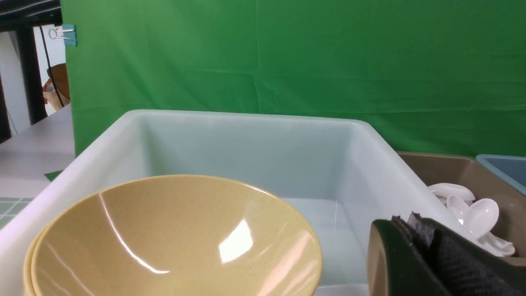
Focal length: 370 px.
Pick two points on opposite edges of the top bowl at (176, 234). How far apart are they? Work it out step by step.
Physical span ≈ 22.3 cm
Edges: (42, 235), (315, 235)
Apparent span = 315 - 42 = 273 px
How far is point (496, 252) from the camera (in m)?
0.507
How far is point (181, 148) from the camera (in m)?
0.650
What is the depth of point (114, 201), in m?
0.364
